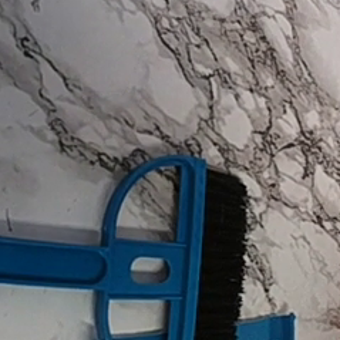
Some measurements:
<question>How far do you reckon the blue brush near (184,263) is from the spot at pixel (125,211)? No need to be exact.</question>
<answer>37 mm</answer>
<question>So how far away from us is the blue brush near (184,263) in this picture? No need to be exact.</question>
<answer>220 mm</answer>
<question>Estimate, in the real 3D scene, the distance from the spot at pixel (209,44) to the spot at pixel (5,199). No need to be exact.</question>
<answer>133 mm</answer>
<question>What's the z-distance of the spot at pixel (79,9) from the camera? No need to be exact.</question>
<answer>203 mm</answer>
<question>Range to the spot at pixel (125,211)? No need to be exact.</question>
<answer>213 mm</answer>
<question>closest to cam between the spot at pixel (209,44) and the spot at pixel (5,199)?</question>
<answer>The spot at pixel (5,199)</answer>
